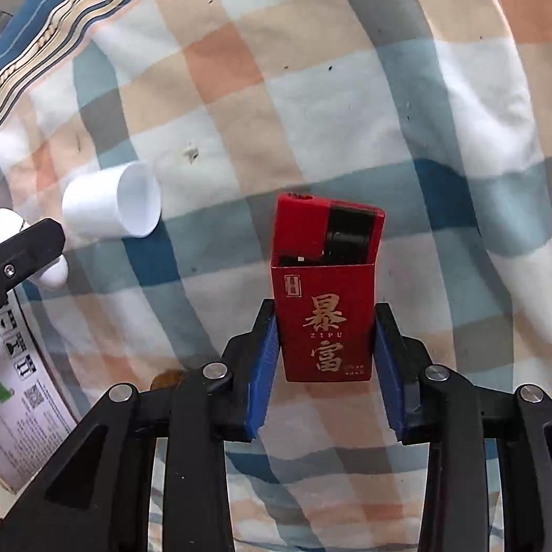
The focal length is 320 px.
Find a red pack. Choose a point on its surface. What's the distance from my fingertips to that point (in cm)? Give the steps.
Where the fingertips would meet: pixel (326, 317), depth ~ 12.9 cm
Red pack: pixel (326, 242), depth ~ 10.7 cm
Forward = object depth - fingertip depth = 10.7 - 12.9 = -2.2 cm
Right of the fingertips ~ 0.0 cm
Down from the fingertips ~ -3.2 cm
Straight-line distance = sqrt(forward**2 + right**2 + down**2) = sqrt((-2.2)**2 + 0.0**2 + (-3.2)**2) = 3.9 cm
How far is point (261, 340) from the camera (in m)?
0.094
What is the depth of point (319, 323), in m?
0.112
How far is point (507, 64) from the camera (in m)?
0.108
